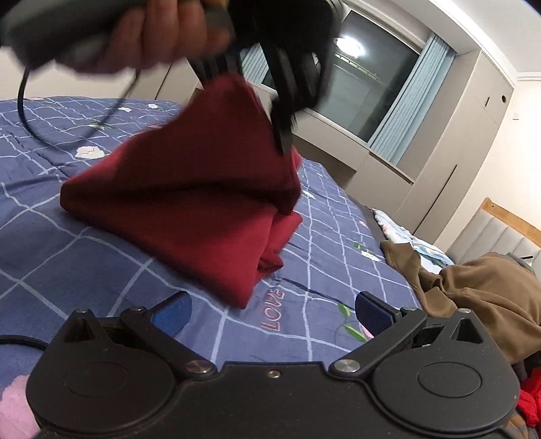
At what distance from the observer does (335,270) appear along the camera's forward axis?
13.23 inches

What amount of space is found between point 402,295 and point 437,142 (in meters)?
1.916

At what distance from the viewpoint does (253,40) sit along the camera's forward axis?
0.384ft

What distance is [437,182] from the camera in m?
1.771

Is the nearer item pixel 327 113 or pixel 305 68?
pixel 305 68

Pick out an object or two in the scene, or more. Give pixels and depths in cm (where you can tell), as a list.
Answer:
- black cable (21,105)
- bedspread (61,257): 12.9 cm
- red garment (189,199)

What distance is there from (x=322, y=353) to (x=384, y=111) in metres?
2.744

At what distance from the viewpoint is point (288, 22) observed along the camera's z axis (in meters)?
0.104

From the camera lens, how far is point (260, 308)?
20.2cm

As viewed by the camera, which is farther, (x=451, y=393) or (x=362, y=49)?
(x=362, y=49)

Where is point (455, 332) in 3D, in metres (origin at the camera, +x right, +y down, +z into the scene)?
(0.065, 0.036, 0.067)

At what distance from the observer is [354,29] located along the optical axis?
1.888 metres

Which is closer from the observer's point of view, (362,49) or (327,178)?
(327,178)

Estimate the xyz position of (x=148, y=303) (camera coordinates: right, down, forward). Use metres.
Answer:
(-0.078, 0.044, 0.139)

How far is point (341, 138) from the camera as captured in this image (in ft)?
5.634

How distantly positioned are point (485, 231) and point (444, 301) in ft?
4.084

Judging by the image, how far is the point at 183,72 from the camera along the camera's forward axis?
153.4 cm

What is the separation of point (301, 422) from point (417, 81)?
105.83 inches
